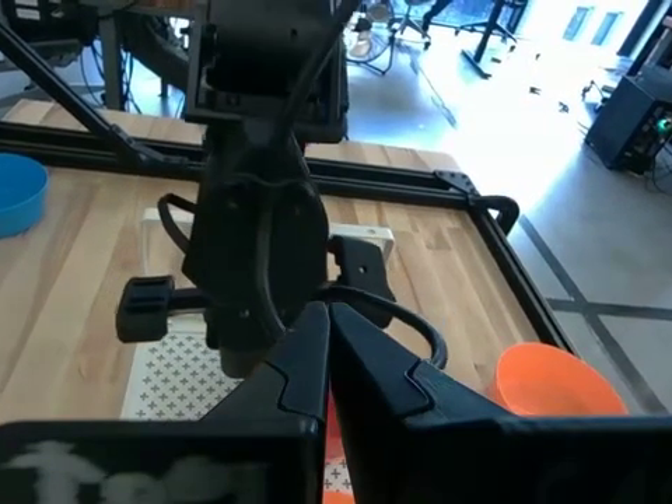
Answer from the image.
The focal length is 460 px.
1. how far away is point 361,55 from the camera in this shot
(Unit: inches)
153.2 inches
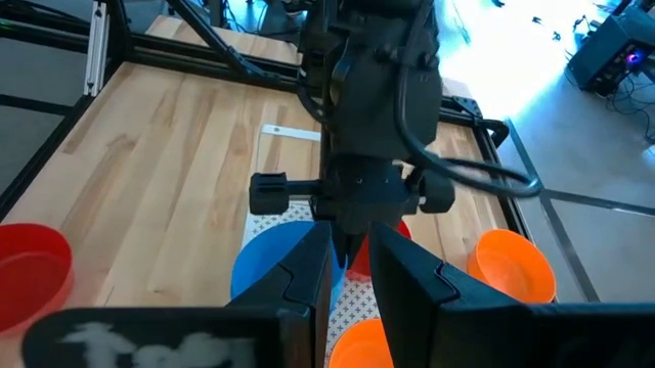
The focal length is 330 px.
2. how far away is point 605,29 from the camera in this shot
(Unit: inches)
113.0 inches
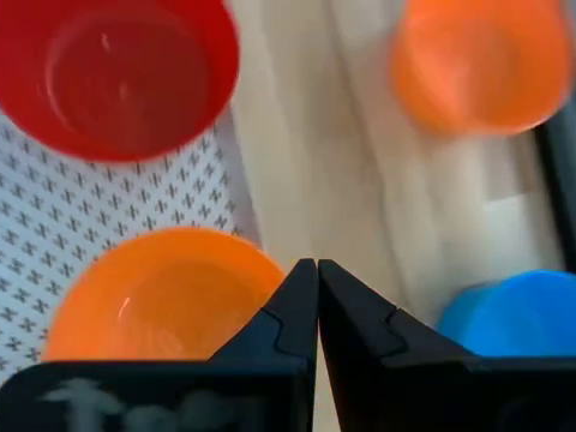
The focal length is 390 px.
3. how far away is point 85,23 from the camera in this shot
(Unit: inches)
8.7 inches
